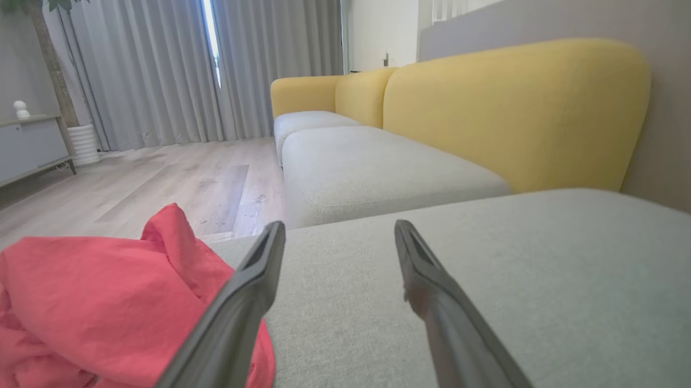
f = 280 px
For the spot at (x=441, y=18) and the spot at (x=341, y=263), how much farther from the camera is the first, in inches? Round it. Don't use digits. fifty-five inches
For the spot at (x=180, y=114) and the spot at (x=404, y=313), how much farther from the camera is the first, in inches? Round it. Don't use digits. one hundred eighteen inches
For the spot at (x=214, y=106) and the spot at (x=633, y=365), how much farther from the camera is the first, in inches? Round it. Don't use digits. one hundred twenty-two inches
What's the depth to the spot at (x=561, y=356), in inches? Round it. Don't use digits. eight inches
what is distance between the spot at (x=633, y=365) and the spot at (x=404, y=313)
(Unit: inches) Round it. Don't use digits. seven inches
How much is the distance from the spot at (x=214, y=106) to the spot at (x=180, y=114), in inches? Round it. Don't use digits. sixteen inches
